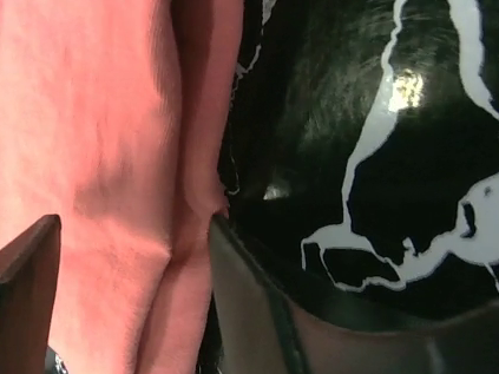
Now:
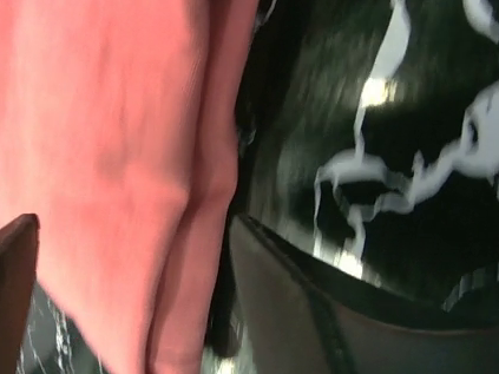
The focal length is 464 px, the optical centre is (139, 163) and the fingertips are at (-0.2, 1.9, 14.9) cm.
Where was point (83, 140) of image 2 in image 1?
[62, 187]
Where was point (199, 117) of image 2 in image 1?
[178, 175]
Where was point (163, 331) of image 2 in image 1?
out of view
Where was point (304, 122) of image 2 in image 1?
[289, 184]
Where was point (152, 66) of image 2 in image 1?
[126, 124]
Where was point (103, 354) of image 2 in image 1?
out of view
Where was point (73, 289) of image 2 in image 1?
[57, 331]
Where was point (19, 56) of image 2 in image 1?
out of view
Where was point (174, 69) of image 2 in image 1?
[146, 130]
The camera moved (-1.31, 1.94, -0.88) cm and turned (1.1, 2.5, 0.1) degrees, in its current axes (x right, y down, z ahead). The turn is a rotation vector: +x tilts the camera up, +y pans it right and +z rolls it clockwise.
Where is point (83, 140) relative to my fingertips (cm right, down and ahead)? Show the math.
In image 1: (62, 187)
Lens distortion: small
Without the rotation = (62, 187) rotated by (-1.1, -2.5, -0.1) degrees = (41, 196)
Disparity in y = 196 - 140 = 56 px
Pixels from centre = 196 - 163 = 33 px
Depth = (focal length * move down - pixels from centre * move ahead) / disparity = (464 * 1.94 - 33 * (-0.88)) / 56 = (900.16 - (-29.04)) / 56 = 929.2 / 56 = 16.6 cm
Right of the camera = (x - centre x) * depth / focal length = (83 - 139) * 16.6 / 464 = -2.0 cm
Down from the camera = (y - centre y) * depth / focal length = (140 - 163) * 16.6 / 464 = -0.8 cm
Offset = (right, down, depth) - fingertips = (-2.0, -0.8, 16.6) - (-0.2, 1.9, 14.9) = (-1.8, -2.7, 1.7) cm
Would the fingertips close on that exact spot? no
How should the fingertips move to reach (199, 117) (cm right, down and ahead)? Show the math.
In image 1: (178, 175)
Lens distortion: small
Without the rotation = (178, 175) rotated by (-1.1, -2.5, -0.1) degrees = (158, 184)
Disparity in y = 184 - 117 = 67 px
Pixels from centre = 184 - 163 = 21 px
Depth = (focal length * move down - pixels from centre * move ahead) / disparity = (464 * 1.94 - 21 * (-0.88)) / 67 = (900.16 - (-18.48)) / 67 = 918.64 / 67 = 13.7 cm
Right of the camera = (x - centre x) * depth / focal length = (199 - 139) * 13.7 / 464 = 1.8 cm
Down from the camera = (y - centre y) * depth / focal length = (117 - 163) * 13.7 / 464 = -1.4 cm
Offset = (right, down, depth) - fingertips = (1.8, -1.4, 13.7) - (-0.2, 1.9, 14.9) = (2.0, -3.3, -1.2) cm
Would the fingertips close on that exact spot? no
